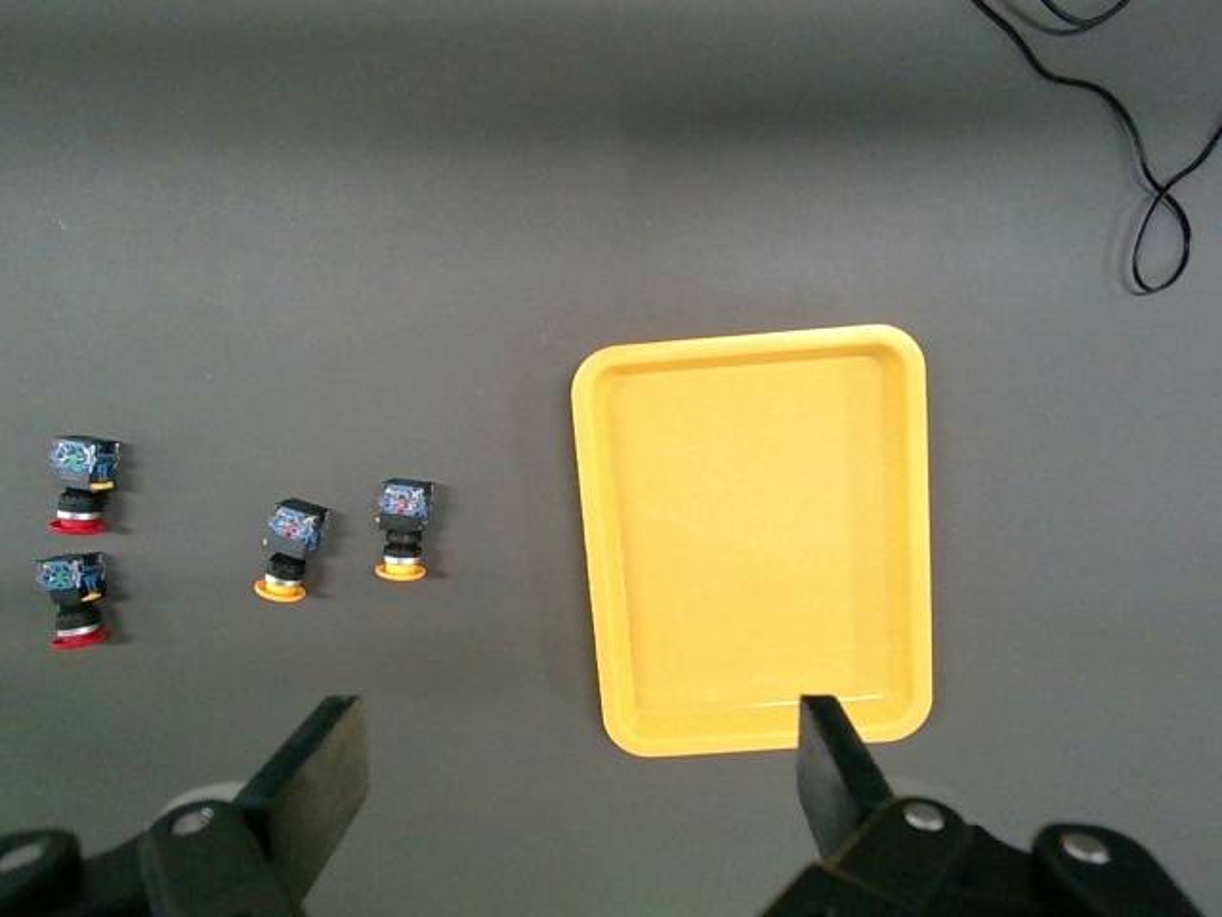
**Question:** Quick check: width of the yellow tray at x=753, y=467? Answer in a sentence.
**Answer:** The yellow tray at x=753, y=467 measures 26.1 centimetres across.

